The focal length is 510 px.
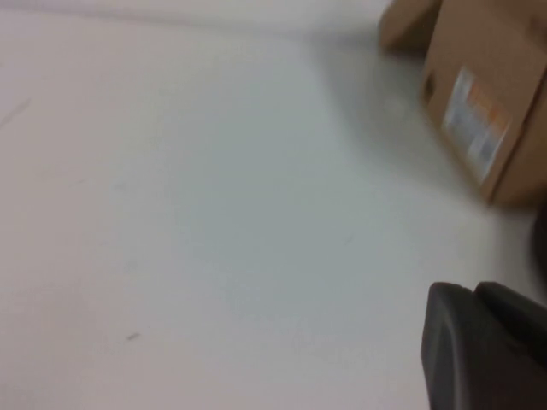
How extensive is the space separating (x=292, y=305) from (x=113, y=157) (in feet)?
0.653

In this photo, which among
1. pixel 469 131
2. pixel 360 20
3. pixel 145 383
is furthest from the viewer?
pixel 360 20

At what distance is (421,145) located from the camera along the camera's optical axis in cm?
49.0

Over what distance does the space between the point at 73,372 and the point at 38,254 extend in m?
0.094

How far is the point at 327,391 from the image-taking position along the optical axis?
0.267m

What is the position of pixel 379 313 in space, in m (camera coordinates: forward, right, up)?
(0.316, 0.067, -0.062)

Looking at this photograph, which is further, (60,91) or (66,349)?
(60,91)

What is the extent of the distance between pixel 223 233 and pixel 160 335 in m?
0.094

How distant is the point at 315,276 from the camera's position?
334 mm

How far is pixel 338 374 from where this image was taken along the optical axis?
278mm

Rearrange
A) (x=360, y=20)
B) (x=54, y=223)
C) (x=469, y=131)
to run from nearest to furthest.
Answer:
(x=54, y=223) < (x=469, y=131) < (x=360, y=20)

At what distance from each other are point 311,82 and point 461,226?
26.1 cm

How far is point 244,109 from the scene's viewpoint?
0.506 m

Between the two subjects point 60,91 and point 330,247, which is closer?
point 330,247

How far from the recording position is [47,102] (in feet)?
1.548

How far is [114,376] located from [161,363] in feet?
0.077

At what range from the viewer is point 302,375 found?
0.274 metres

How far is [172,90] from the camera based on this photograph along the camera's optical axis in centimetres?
52.0

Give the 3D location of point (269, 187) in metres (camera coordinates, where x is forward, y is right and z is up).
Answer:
(0.407, 0.000, 0.019)

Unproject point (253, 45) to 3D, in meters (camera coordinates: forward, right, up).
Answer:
(0.647, -0.021, 0.208)

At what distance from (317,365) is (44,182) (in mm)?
237

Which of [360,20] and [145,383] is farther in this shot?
[360,20]

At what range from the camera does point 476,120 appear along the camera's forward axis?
1.450 ft
